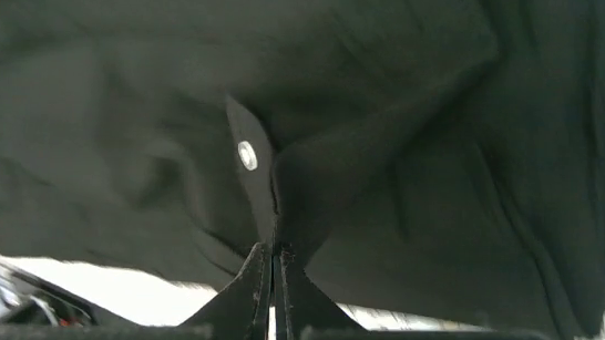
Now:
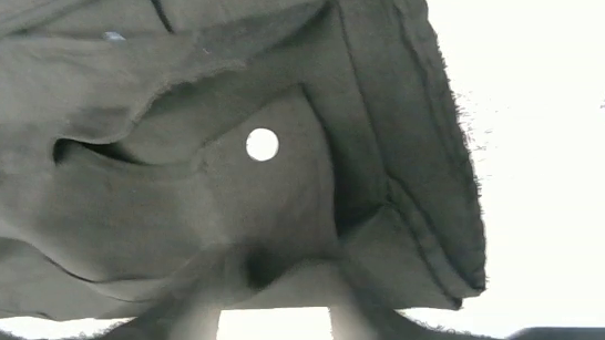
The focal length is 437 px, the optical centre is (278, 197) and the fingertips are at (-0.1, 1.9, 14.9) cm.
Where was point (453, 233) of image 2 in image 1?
[580, 278]
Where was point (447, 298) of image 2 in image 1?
[556, 330]
